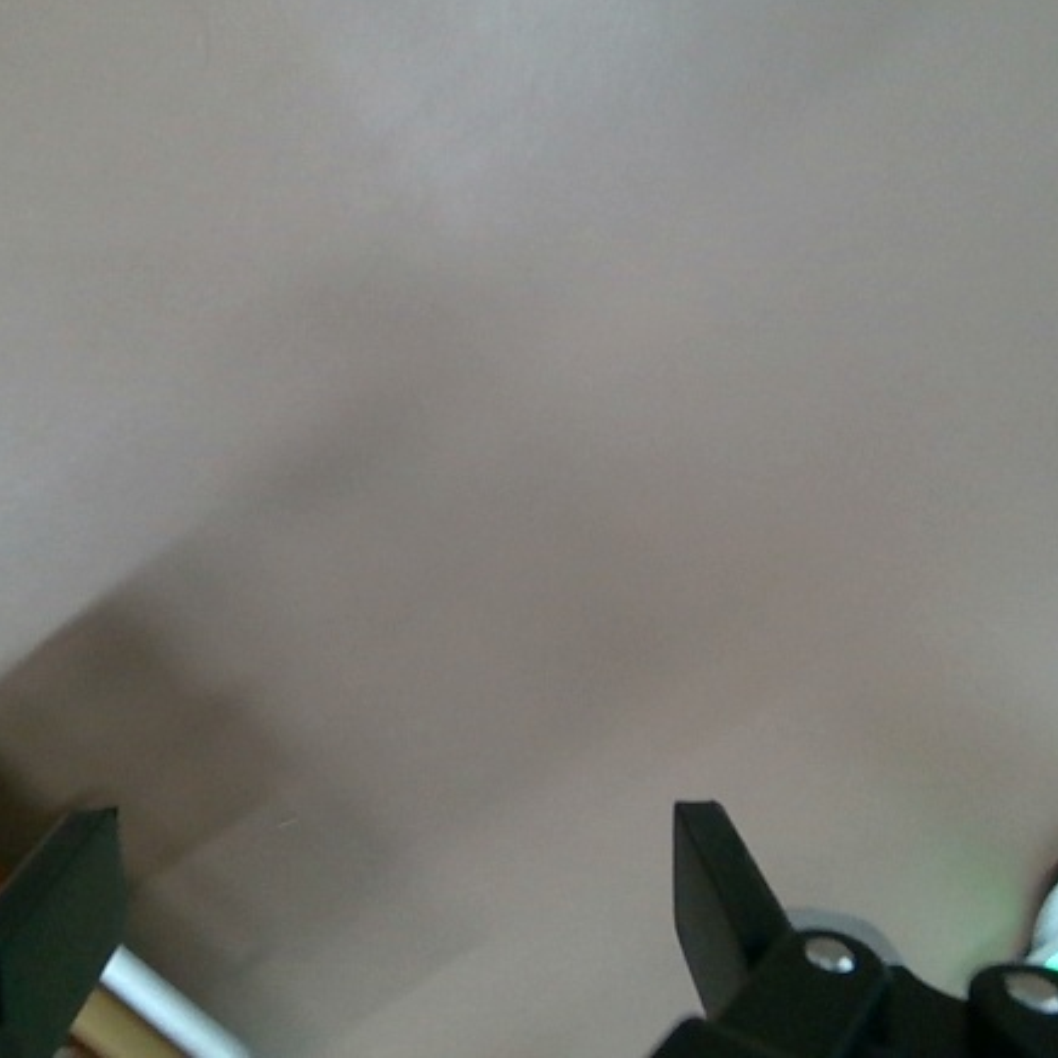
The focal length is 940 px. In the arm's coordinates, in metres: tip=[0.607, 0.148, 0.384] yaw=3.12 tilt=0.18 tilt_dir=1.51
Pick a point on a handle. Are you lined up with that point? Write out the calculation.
Handle: at (178, 1015)
Spot straight below the gripper: (440, 384)
Offset right in the picture ≈ -0.139 m
Offset up in the picture ≈ -0.305 m
Picture right, in the arm's axes = (cos(yaw), sin(yaw)) = (cos(3.12), sin(3.12)) = (-1.000, 0.022)
Picture up, in the arm's axes = (-sin(yaw), cos(yaw)) = (-0.022, -1.000)
Move = offset right × picture right + offset up × picture up = -0.139 × (-1.000, 0.022) + (-0.305) × (-0.022, -1.000) = (0.146, 0.302) m
New position = tip + move = (0.607, 0.148) + (0.146, 0.302) = (0.753, 0.450) m
Distance to move = √(0.146² + 0.302²) = 0.335 m
Lined up (within 0.02 m)? 0.335 ≥ 0.02, so no
